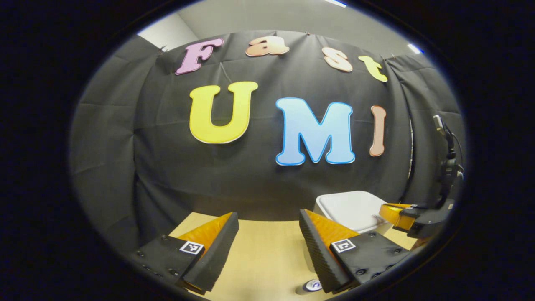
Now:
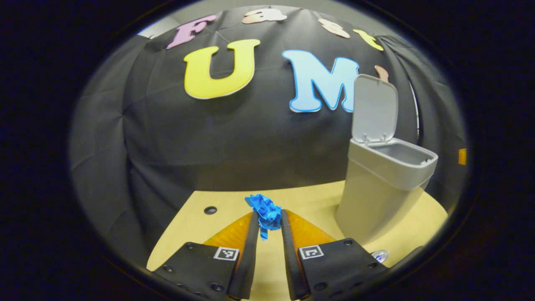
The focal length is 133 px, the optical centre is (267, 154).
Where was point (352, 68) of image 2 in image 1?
[344, 115]
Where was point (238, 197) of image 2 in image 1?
hidden
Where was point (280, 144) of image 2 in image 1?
[266, 187]
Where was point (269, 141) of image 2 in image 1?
[257, 184]
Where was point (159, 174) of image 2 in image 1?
[161, 194]
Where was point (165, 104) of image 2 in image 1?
[173, 137]
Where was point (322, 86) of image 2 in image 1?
[308, 139]
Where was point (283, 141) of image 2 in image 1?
[268, 185]
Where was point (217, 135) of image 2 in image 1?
[215, 174]
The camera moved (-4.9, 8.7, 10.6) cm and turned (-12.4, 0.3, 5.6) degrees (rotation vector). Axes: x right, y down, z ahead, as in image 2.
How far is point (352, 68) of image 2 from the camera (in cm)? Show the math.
Match in image 1: (344, 115)
Lens distortion: too large to triangulate
Depth ≈ 40.4 cm
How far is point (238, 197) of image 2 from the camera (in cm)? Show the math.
Match in image 1: hidden, so can't triangulate
Depth ≈ 60.4 cm
